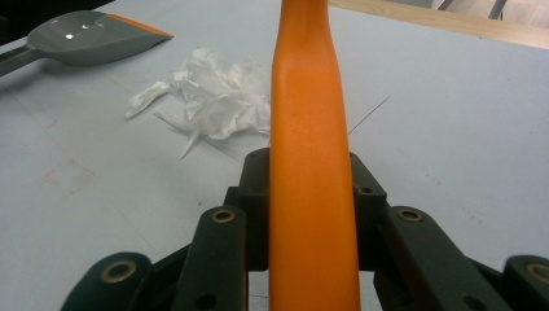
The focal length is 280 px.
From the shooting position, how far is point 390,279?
0.070 m

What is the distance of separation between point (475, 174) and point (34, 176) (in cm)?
36.9

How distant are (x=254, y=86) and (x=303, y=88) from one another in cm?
20.6

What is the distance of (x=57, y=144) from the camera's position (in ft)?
0.912

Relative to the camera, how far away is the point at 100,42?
410mm

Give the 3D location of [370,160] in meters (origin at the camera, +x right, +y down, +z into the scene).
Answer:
(0.078, 0.004, 0.227)

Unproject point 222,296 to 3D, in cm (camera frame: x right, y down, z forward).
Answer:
(-0.9, 2.4, 4.8)

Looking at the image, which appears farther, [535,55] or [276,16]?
[276,16]

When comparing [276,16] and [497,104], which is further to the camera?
[276,16]

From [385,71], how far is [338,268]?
28.4 centimetres

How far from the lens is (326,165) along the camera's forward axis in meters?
0.076

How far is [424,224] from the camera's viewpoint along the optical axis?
0.067 meters

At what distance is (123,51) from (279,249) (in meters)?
0.399

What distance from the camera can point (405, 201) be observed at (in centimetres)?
19.9

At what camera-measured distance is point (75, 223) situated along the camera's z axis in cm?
21.6

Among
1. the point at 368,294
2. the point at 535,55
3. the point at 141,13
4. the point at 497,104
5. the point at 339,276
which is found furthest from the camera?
the point at 141,13

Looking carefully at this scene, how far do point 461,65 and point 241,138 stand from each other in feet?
0.806

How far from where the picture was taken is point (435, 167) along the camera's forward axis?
0.216 metres

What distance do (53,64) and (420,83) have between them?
0.471 meters

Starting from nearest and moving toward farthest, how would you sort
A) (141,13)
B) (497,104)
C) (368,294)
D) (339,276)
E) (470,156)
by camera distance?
(339,276) < (368,294) < (470,156) < (497,104) < (141,13)

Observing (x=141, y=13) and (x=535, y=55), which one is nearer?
(x=535, y=55)

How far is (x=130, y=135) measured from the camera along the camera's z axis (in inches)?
10.90

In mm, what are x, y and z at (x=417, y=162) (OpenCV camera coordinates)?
(113, 6, 221)
